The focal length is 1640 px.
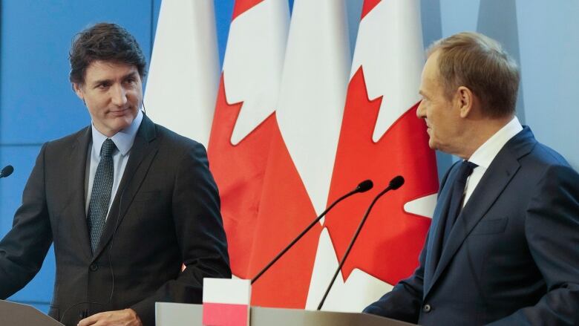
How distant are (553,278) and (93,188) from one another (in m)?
1.66

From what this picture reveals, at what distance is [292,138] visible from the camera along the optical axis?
6613 millimetres

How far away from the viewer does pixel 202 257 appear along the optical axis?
4.75 m

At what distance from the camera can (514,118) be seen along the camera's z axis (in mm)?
4531

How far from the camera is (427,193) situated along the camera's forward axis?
591cm

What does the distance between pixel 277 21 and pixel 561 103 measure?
167 cm

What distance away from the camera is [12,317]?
3736 mm

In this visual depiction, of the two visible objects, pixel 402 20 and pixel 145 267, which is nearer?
pixel 145 267

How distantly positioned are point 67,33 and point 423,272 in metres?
4.31

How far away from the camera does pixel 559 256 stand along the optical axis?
3912 millimetres

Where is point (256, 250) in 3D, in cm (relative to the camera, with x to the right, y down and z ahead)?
(-13, 35, 648)

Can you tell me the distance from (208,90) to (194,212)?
8.14ft

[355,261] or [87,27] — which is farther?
[355,261]

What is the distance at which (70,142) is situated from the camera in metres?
5.25

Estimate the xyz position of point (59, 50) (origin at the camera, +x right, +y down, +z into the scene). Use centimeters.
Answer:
(-124, -60, 880)

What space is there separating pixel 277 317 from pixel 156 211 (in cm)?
162

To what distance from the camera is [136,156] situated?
16.4ft

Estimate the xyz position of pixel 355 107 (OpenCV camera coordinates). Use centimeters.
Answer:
(25, -21, 625)

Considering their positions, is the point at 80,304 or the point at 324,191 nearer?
the point at 80,304

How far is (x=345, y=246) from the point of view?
6129 millimetres

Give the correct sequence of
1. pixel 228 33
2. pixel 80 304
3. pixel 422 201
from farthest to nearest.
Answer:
1. pixel 228 33
2. pixel 422 201
3. pixel 80 304

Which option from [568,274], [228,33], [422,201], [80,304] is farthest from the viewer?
[228,33]

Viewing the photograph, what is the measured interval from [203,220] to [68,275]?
0.44 metres
